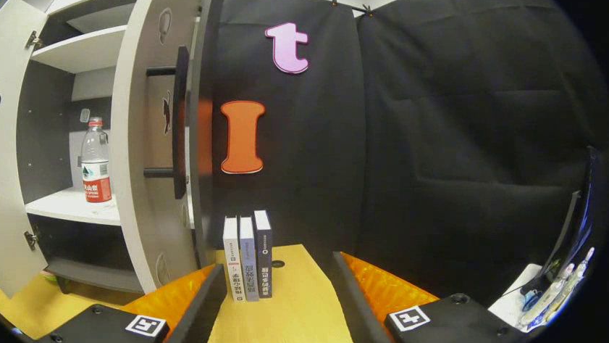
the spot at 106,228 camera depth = 582 mm
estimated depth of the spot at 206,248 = 439 mm
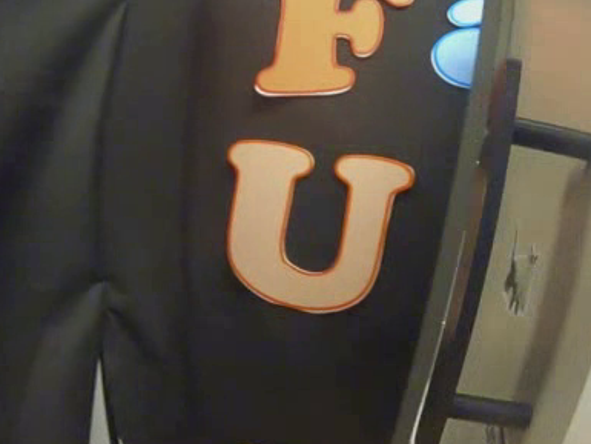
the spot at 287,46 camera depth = 873 mm
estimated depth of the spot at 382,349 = 818 mm
